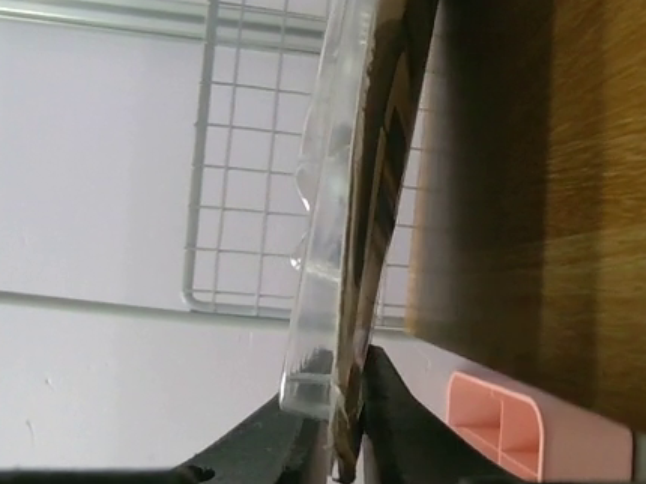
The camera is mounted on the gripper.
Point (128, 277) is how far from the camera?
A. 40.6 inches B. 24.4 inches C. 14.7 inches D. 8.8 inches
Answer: B
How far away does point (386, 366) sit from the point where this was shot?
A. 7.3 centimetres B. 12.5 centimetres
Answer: B
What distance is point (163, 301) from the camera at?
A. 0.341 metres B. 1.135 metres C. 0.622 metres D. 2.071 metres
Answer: C
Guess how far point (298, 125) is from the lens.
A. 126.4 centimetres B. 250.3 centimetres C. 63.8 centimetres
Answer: C
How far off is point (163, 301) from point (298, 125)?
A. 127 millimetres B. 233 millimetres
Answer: B
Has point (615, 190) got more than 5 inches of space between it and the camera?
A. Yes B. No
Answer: B
